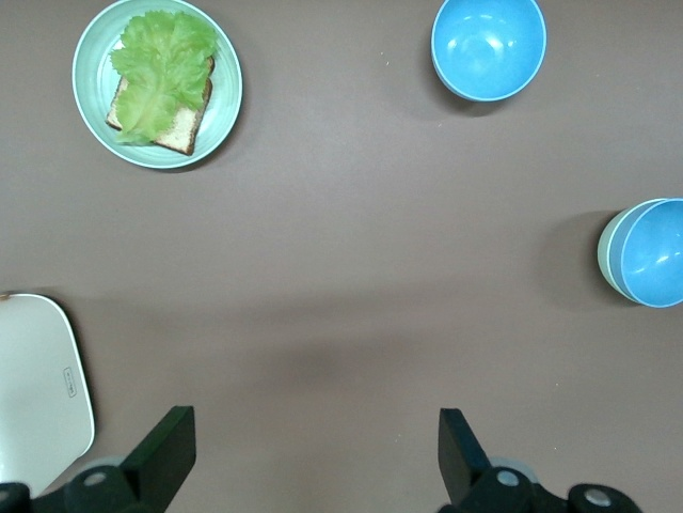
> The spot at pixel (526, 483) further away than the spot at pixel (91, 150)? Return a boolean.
false
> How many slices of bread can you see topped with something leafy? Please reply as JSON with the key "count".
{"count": 1}
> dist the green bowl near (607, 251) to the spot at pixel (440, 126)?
around 10 in
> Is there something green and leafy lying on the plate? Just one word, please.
Yes
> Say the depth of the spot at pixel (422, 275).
around 22 in
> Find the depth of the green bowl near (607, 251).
around 20 in
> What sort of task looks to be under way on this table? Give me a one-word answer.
Sandwich-making
